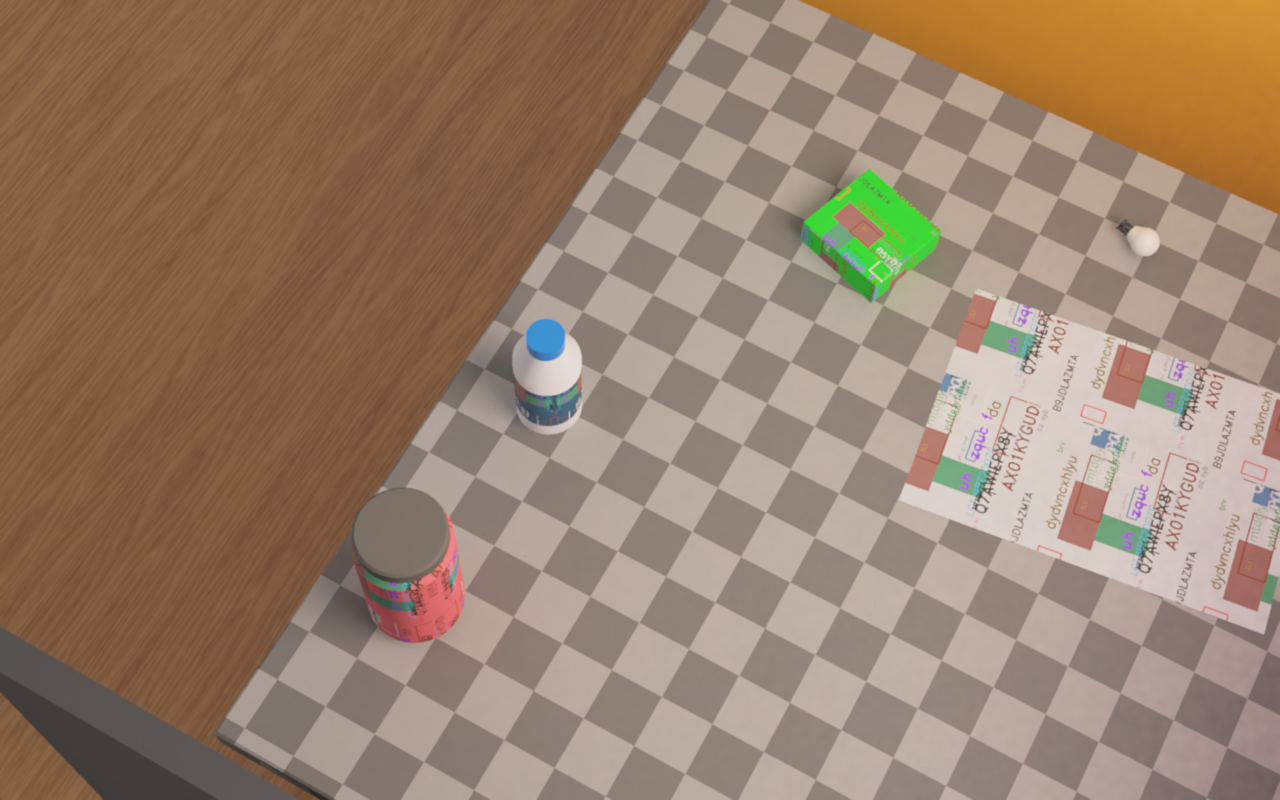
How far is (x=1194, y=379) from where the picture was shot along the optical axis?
4.949 ft

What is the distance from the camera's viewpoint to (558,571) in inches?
55.91

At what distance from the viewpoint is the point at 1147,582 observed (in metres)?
1.427

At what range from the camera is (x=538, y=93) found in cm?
268.9

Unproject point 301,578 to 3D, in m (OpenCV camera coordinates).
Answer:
(-0.435, 0.229, 2.343)

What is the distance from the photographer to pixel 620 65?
2.715 meters

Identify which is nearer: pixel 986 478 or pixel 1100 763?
pixel 1100 763

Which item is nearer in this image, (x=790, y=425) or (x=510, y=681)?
(x=510, y=681)

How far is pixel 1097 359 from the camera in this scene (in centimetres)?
151.5

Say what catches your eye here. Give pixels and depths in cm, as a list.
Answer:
- bulb [1139,238]: 154.3 cm

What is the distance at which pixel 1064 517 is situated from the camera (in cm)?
145.0

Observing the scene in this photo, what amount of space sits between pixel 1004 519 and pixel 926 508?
0.062 m

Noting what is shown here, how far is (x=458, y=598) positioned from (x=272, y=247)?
1304 mm

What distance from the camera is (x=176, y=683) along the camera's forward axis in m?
2.278

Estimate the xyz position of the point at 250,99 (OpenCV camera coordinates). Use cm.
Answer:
(-57.0, -44.0, 267.2)

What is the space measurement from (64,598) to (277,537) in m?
0.276

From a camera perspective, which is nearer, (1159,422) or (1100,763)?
(1100,763)

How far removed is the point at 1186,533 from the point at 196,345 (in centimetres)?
148.2
